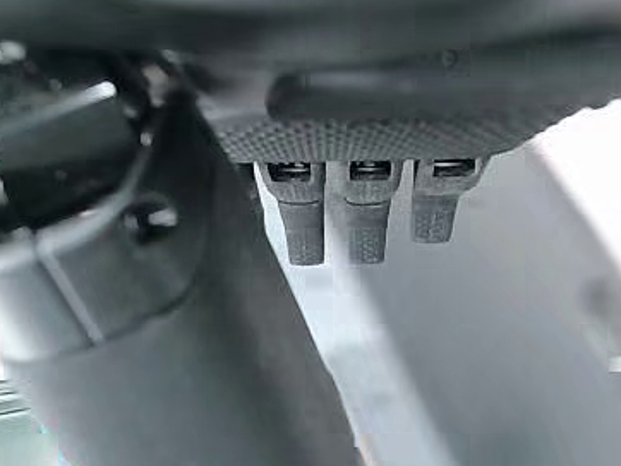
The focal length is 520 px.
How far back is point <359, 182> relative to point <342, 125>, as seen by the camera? Depth difference is 5.5 cm.
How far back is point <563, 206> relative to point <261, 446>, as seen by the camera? Depth difference is 51.9 cm.
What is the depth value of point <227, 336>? Roughly 6.3 cm.
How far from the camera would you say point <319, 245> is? Roughly 16.5 cm.
